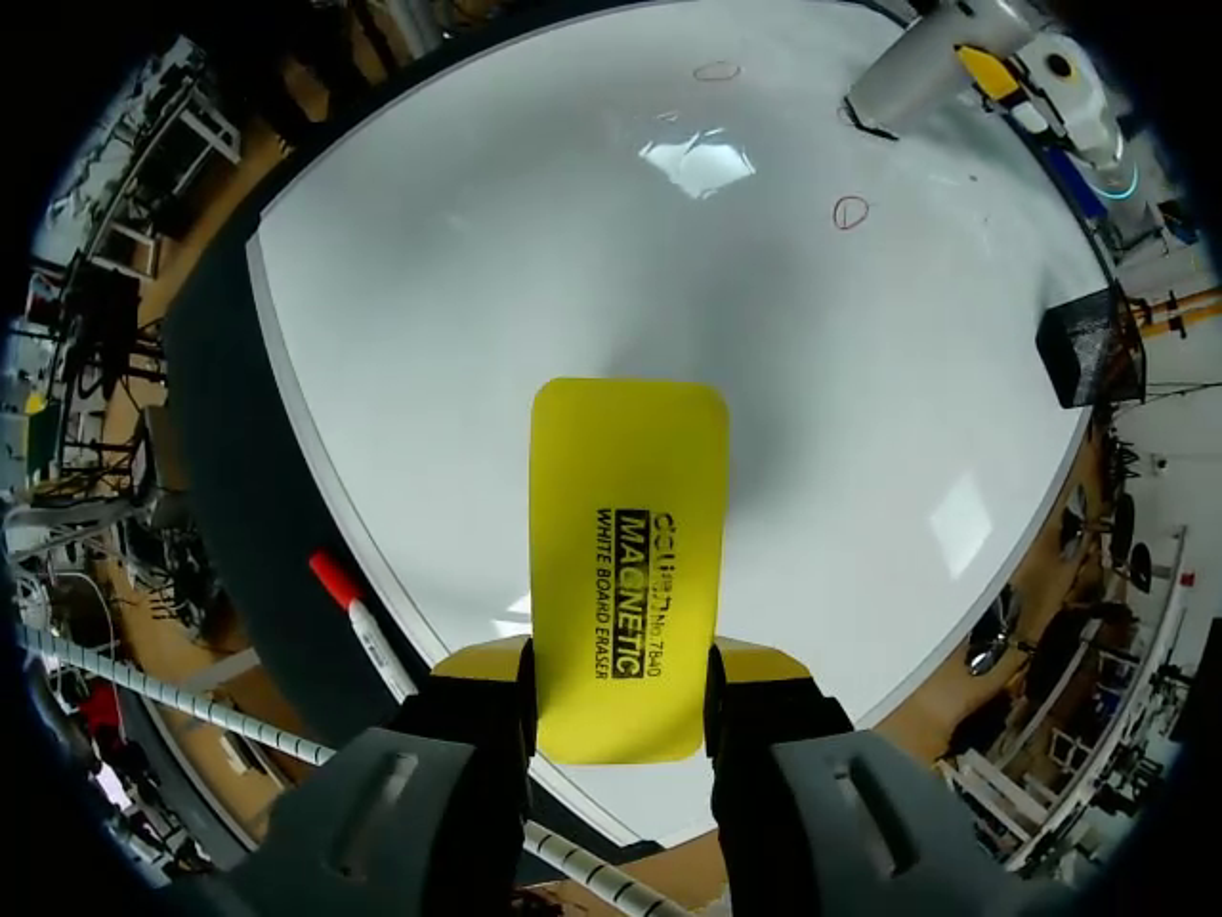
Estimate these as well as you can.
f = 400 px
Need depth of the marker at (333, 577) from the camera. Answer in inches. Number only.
7.1
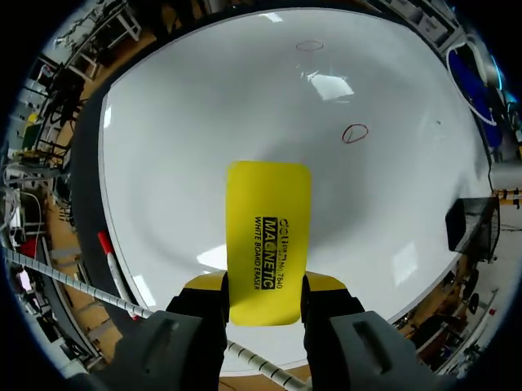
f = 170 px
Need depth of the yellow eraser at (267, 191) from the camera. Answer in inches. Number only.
3.5
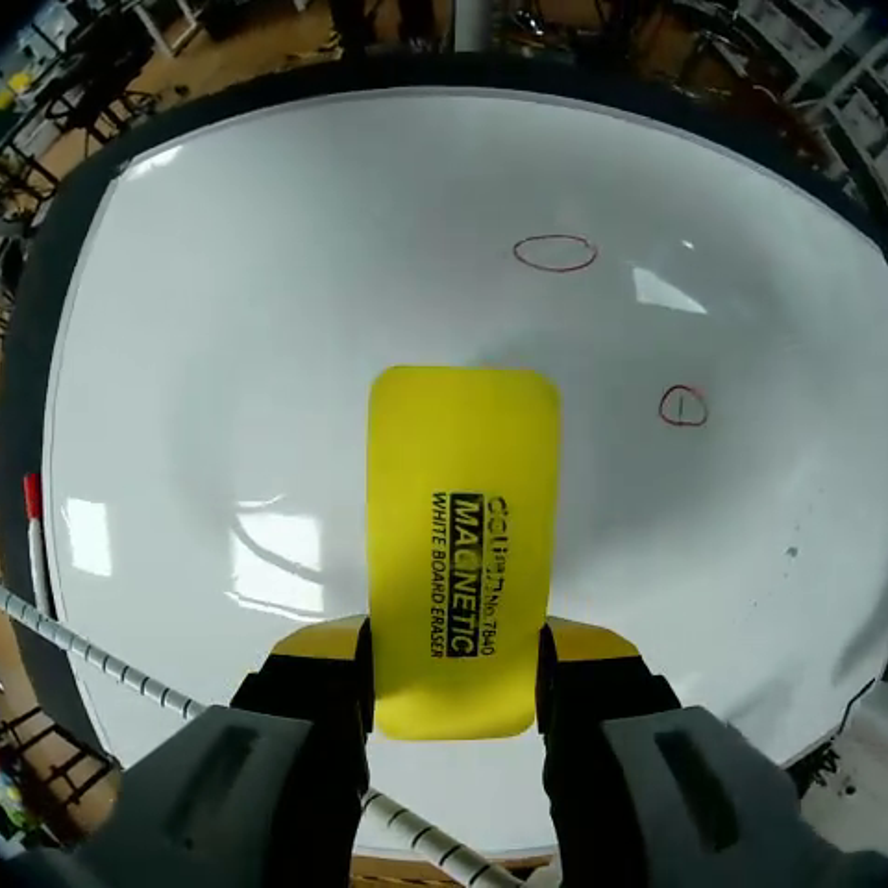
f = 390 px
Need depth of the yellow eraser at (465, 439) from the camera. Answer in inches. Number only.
3.5
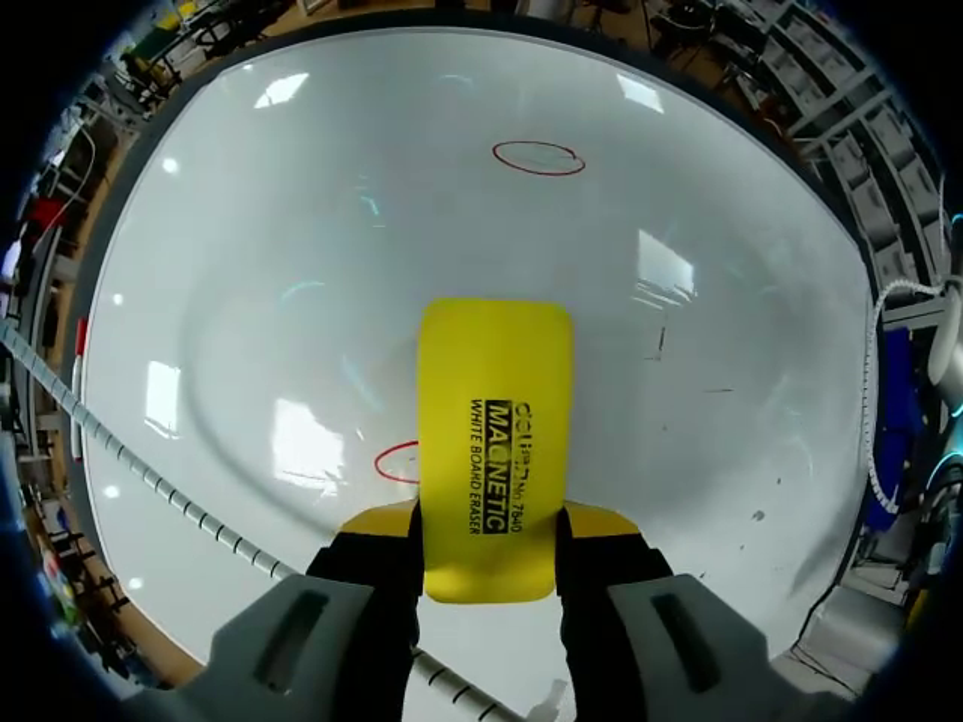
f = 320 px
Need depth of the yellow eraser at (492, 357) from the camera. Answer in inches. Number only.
3.5
